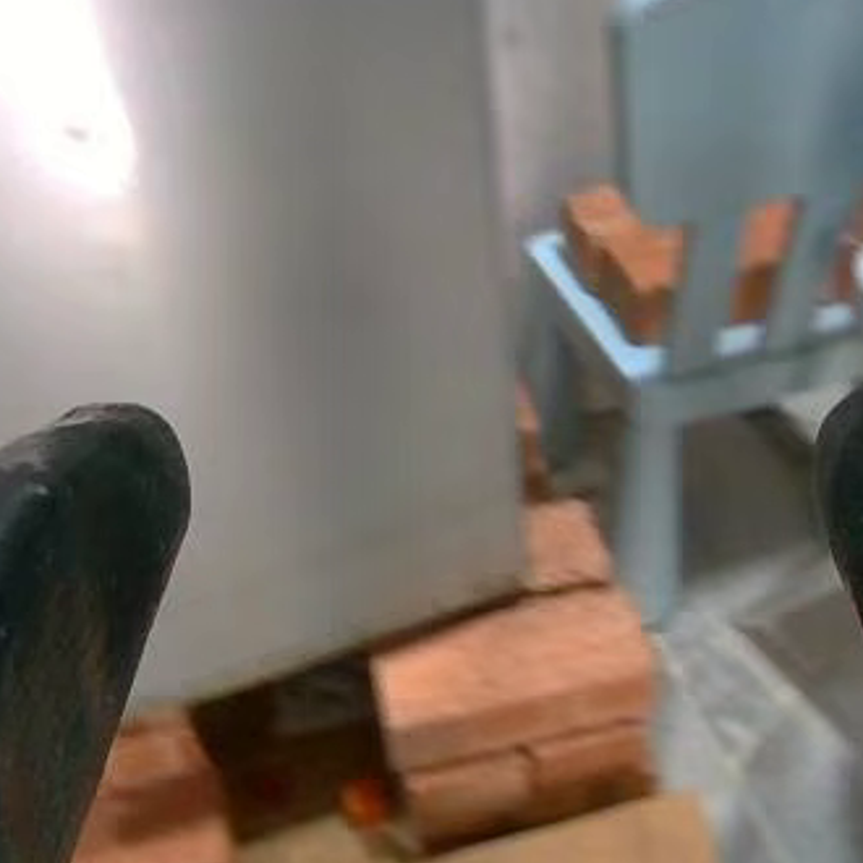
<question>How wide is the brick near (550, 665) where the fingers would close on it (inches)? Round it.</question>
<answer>The brick near (550, 665) is roughly 4 inches across.</answer>
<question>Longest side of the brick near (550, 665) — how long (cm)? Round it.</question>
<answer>The estimated length of the brick near (550, 665) is 21 centimeters.</answer>
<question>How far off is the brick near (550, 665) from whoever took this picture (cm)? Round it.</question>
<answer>Looking through the camera, the brick near (550, 665) is about 81 centimeters away.</answer>
